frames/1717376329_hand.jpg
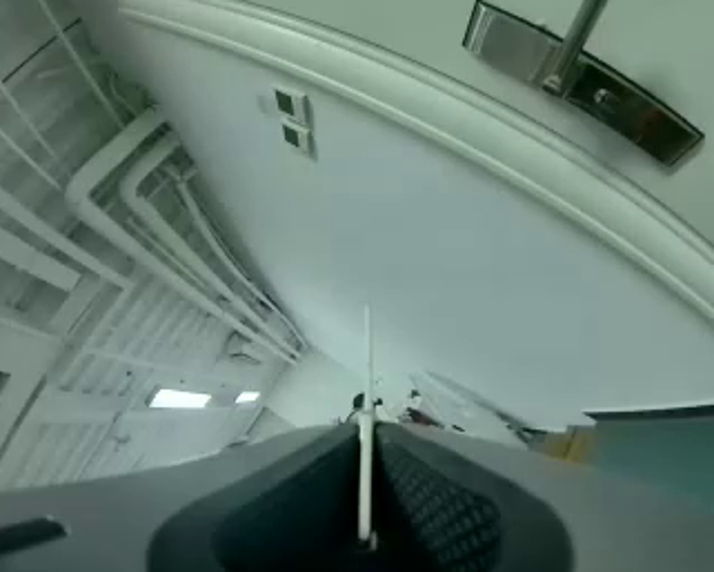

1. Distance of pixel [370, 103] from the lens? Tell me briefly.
Around 0.543 metres.
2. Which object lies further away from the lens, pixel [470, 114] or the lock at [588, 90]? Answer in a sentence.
The more distant is pixel [470, 114].
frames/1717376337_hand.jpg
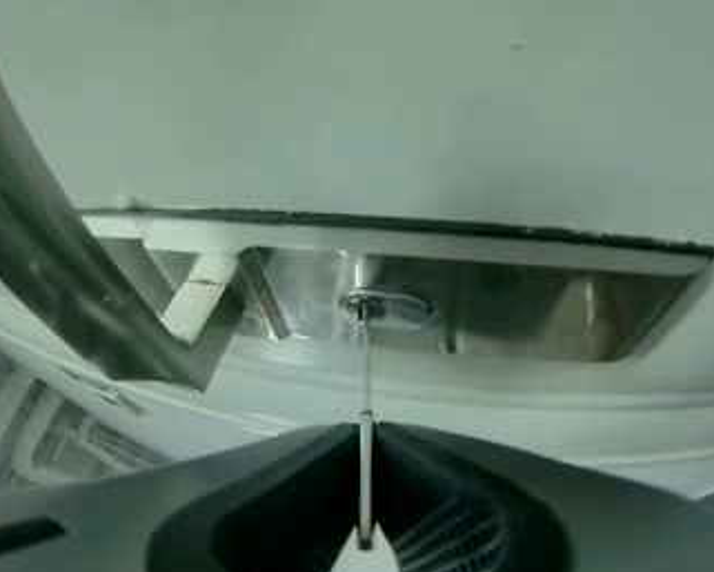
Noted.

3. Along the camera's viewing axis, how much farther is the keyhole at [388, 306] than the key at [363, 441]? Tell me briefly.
Around 0.027 metres, I think.
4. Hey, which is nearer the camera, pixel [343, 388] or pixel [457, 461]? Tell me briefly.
Pixel [457, 461], by the look of it.
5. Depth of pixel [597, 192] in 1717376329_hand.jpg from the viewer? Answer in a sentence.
The camera is 0.444 metres from pixel [597, 192] in 1717376329_hand.jpg.
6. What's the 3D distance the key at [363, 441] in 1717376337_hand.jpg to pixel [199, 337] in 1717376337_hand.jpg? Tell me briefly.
0.079 metres
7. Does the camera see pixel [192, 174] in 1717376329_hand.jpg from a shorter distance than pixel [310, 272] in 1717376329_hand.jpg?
yes
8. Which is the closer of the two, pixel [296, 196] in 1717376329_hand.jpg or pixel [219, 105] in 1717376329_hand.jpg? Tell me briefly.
Going with pixel [219, 105] in 1717376329_hand.jpg.
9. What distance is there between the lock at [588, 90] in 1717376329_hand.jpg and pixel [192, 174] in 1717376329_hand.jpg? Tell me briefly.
About 1.543 metres, straight-line.
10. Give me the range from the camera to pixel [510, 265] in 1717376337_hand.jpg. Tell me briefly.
About 0.104 metres from the camera.
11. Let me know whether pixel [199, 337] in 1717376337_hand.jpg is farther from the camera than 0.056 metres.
yes
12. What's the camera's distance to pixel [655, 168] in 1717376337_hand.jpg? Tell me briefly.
Around 0.070 metres.
